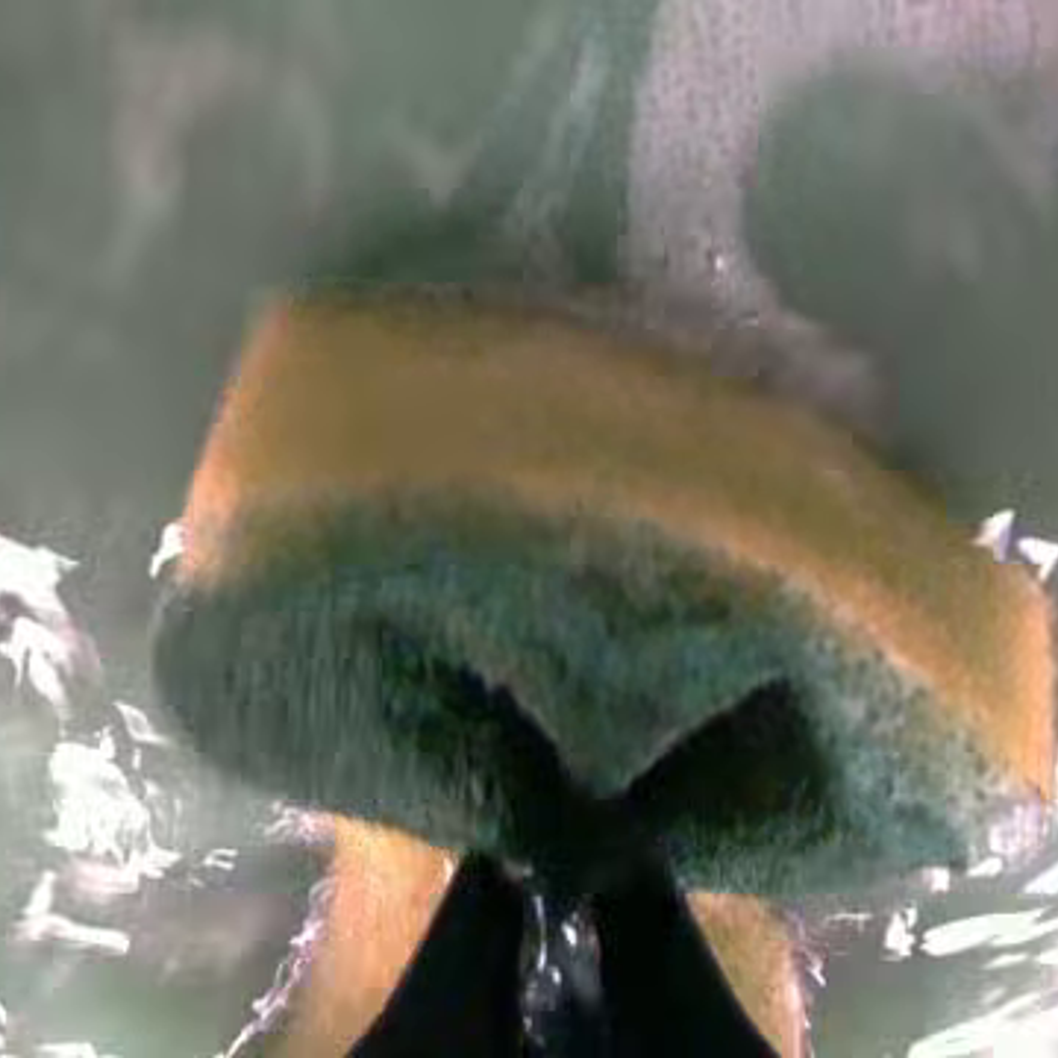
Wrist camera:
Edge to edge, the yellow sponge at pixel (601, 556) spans 0.042 m.
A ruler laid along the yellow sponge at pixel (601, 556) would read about 0.077 m.
